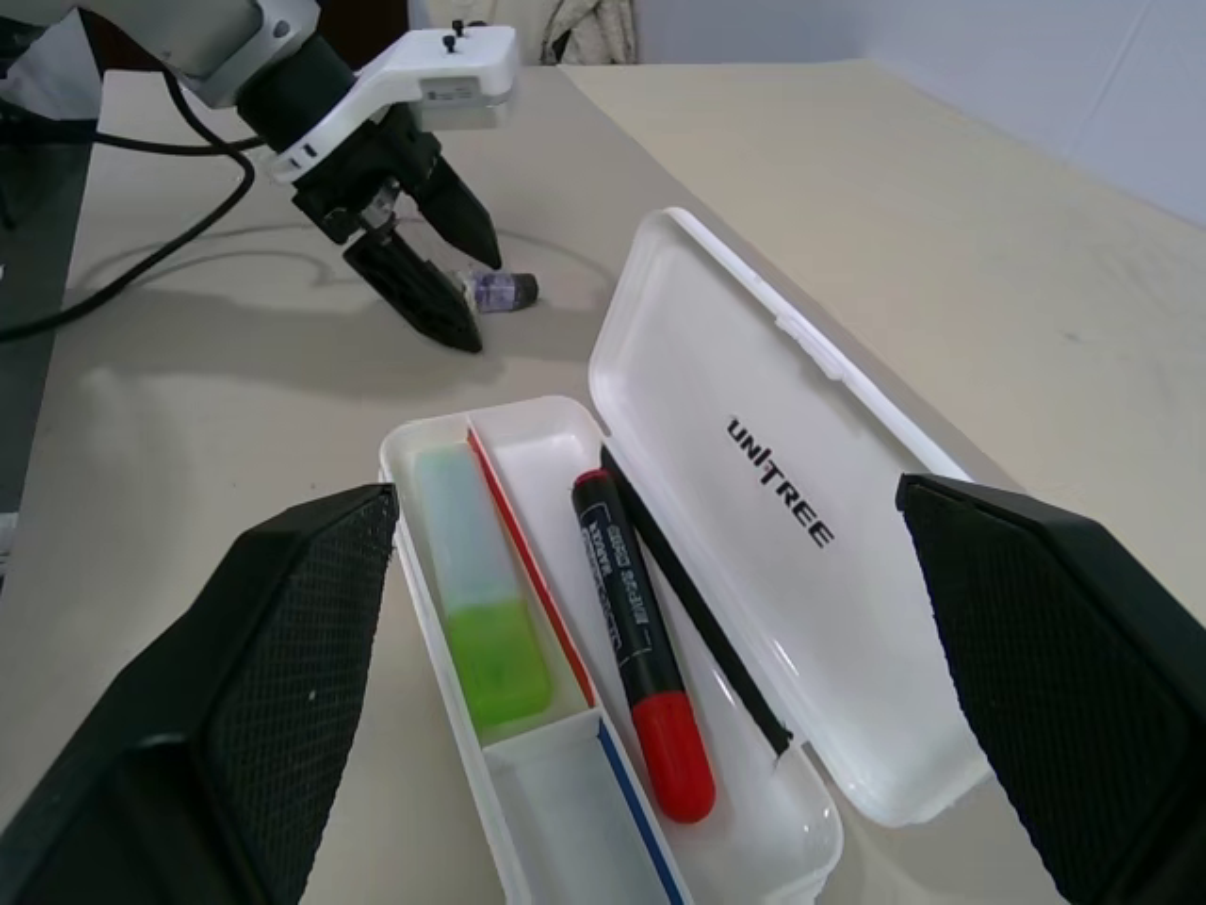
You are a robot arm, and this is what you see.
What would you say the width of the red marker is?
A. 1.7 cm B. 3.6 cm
A

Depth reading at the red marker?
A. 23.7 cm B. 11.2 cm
A

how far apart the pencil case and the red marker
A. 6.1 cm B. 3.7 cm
A

